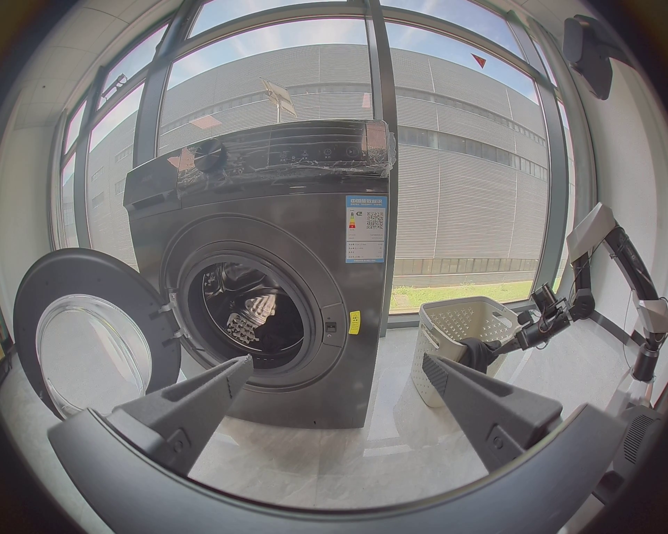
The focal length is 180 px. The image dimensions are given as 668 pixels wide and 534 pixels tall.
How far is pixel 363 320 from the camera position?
0.341m

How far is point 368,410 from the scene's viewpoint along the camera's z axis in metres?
0.562

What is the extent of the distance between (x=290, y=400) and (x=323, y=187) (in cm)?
53.5

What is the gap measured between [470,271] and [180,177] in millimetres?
1380

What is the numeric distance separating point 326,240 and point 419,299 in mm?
944

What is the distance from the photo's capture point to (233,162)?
24.8 centimetres

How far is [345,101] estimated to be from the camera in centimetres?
71.7

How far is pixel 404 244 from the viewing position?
923mm

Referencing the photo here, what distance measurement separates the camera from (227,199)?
271 millimetres

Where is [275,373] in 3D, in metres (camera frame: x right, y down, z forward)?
(-0.147, 0.269, 0.401)

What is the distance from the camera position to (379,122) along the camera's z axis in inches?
9.36

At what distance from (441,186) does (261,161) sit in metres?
0.932

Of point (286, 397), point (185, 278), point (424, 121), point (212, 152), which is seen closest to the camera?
point (212, 152)

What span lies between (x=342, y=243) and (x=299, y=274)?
9.7cm

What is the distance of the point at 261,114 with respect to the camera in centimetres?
74.6

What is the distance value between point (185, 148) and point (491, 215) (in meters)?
1.399

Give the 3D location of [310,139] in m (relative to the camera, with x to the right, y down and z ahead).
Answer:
(-0.035, -0.197, 0.242)

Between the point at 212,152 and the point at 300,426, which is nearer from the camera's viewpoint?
the point at 212,152

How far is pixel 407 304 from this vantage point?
3.409 feet

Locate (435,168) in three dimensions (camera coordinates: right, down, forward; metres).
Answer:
(0.535, -0.514, 0.796)

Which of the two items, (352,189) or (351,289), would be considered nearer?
(352,189)

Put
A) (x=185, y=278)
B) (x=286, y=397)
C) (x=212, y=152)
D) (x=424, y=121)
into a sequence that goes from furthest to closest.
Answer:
(x=424, y=121), (x=286, y=397), (x=185, y=278), (x=212, y=152)

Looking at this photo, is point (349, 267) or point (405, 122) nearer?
point (349, 267)
